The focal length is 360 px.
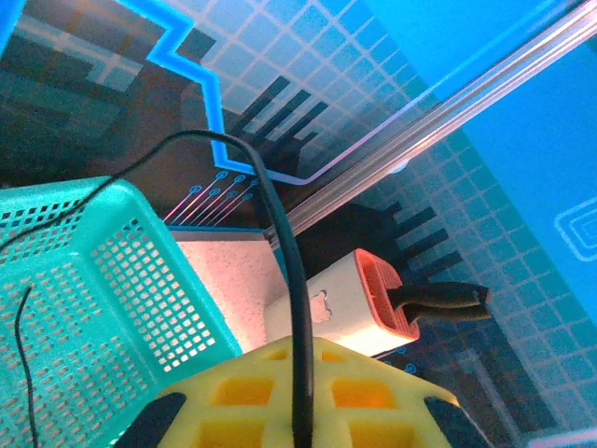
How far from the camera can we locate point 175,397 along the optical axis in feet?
0.206

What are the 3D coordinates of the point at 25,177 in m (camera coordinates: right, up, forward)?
(-0.272, 0.046, 0.358)

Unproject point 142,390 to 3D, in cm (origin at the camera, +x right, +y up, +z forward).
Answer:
(-17.3, -18.5, 39.8)

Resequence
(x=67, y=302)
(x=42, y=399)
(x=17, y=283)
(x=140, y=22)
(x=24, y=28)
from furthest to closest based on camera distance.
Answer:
1. (x=67, y=302)
2. (x=17, y=283)
3. (x=42, y=399)
4. (x=140, y=22)
5. (x=24, y=28)

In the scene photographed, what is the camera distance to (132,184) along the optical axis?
44.3 cm

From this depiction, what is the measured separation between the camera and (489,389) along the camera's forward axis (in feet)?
1.860

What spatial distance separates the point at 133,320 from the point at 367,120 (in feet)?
1.374

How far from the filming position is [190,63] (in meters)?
0.324

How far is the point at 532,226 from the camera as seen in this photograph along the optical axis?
1.772ft

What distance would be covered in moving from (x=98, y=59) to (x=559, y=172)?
59.0cm

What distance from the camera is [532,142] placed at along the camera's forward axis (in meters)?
0.541

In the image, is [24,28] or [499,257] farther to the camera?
[499,257]

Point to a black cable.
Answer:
[284, 245]

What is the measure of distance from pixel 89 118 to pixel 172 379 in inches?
11.51

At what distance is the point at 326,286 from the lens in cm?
54.2

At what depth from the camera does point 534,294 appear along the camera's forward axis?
1.764ft

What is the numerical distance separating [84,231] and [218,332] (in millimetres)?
189

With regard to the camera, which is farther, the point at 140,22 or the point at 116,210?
the point at 116,210
